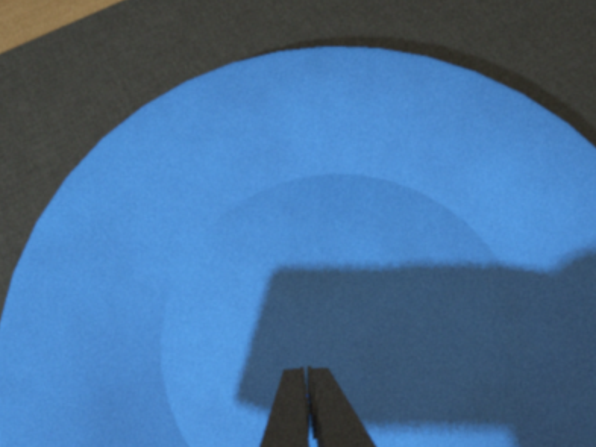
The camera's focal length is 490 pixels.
distance camera to the plate located at <388, 282>: 7 in
depth of the spot at pixel <169, 31>: 10 in
farthest of the spot at pixel <428, 175> and the spot at pixel <126, 337>: The spot at pixel <428, 175>
the spot at pixel <2, 11> distance from lens: 57 in
the spot at pixel <0, 115> depth value: 9 in
farther object (the spot at pixel <540, 391> | the spot at pixel <533, 79>): The spot at pixel <533, 79>
